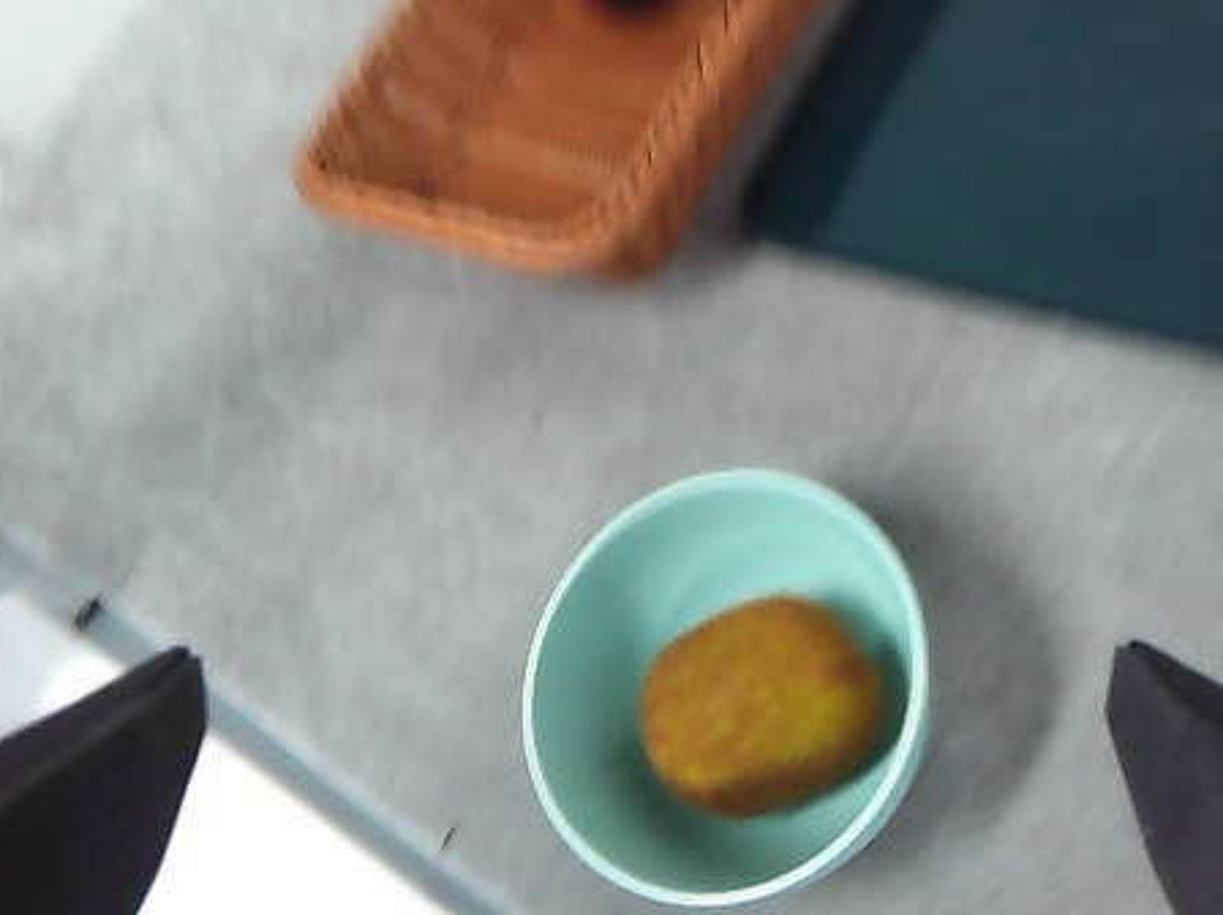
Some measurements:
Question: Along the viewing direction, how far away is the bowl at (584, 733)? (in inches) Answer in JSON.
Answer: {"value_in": 14.4}

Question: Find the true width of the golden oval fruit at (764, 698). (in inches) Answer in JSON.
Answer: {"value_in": 2.7}

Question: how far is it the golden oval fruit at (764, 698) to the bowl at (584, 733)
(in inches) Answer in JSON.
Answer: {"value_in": 2.4}

